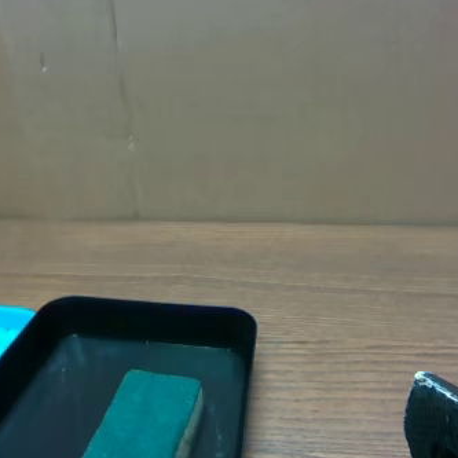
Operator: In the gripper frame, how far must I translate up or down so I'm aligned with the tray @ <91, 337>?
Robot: Down 7.2 inches
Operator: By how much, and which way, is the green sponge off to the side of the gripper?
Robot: Left 1.2 inches
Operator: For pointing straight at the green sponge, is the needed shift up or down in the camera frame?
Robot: Down
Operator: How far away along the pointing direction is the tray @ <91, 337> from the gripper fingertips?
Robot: 10.0 inches
